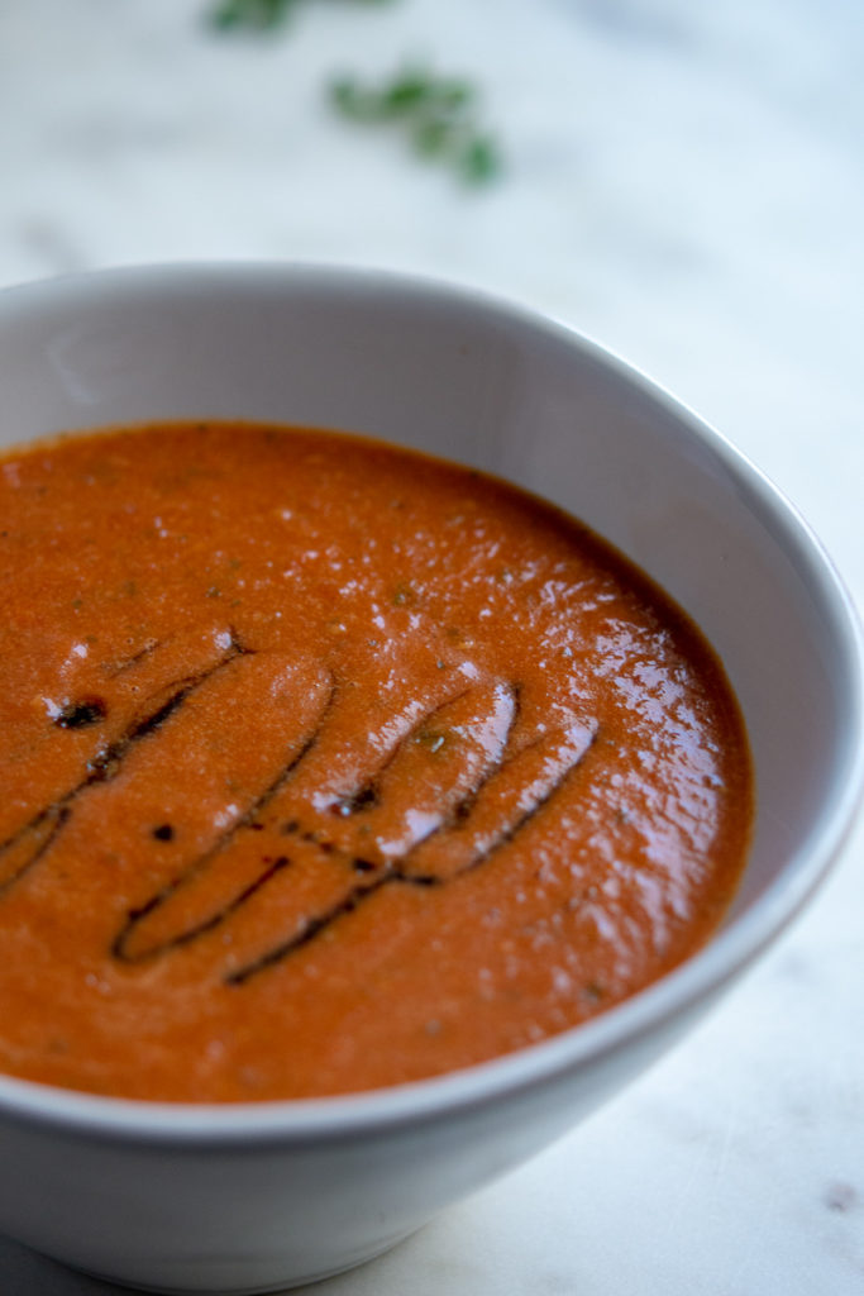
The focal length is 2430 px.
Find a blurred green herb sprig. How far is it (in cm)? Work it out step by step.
Position in the image: (426, 118)
Edges: (340, 76), (500, 155)
Size in pixels = sqrt((500 - 340)**2 + (155 - 76)**2) = 178 px
Physical size ~ 3.8 cm
Depth = focal length * physical size / size in pixels = 2430 * 3.8 / 178 = 51.9 cm
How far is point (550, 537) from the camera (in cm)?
38.6
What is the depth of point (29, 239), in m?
0.48
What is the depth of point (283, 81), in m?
0.53
